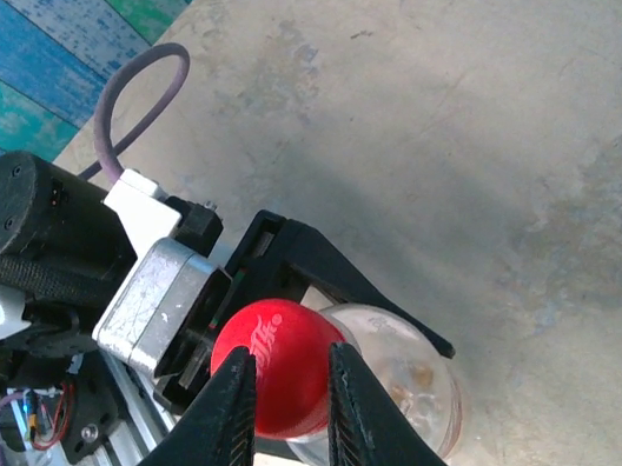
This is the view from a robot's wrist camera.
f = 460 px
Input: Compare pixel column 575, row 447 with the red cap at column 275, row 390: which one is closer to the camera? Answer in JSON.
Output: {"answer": "red cap at column 275, row 390"}
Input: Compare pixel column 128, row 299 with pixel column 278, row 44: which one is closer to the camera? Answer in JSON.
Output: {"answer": "pixel column 128, row 299"}
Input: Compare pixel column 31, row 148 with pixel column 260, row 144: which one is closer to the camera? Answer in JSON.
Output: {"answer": "pixel column 260, row 144"}
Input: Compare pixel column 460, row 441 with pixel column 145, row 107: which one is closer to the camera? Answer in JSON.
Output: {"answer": "pixel column 460, row 441"}
